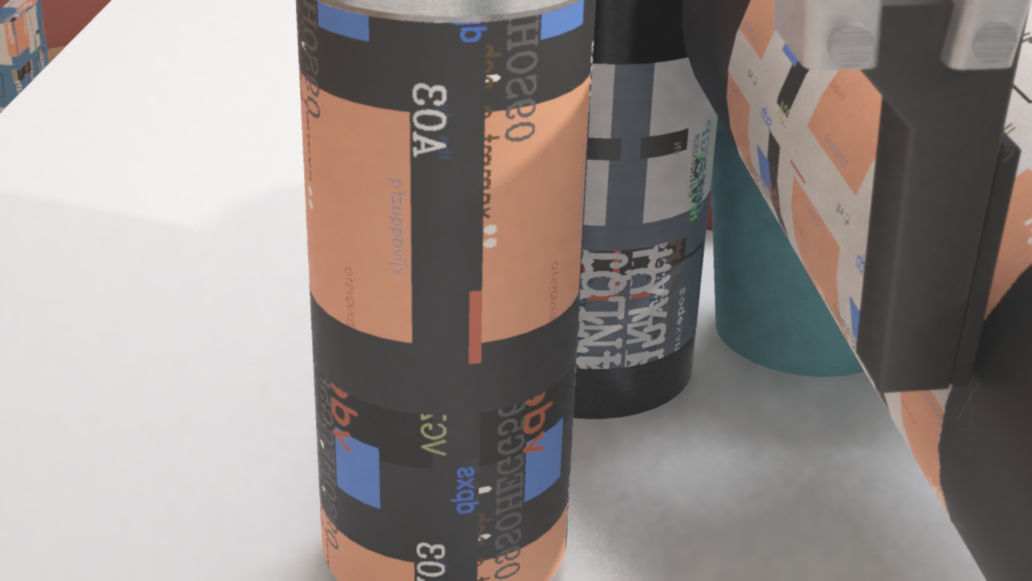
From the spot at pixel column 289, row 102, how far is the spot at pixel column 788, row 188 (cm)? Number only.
34.3
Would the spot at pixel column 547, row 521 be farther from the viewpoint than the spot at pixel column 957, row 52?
yep
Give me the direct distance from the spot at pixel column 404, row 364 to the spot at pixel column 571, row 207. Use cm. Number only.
4.2
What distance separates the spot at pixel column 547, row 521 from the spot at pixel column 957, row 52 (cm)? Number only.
16.5
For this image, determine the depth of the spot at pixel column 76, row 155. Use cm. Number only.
50.2
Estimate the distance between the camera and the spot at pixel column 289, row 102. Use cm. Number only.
55.2
